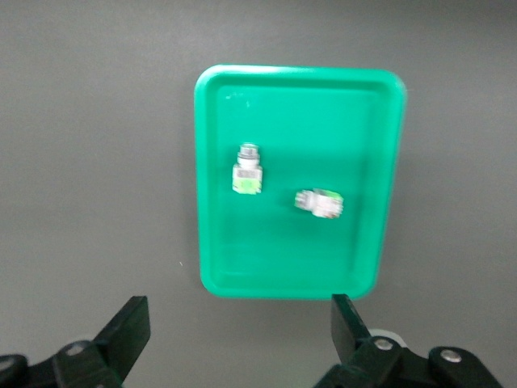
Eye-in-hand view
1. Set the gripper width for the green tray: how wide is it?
Approx. 10.4 inches
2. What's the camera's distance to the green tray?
Approx. 17.1 inches
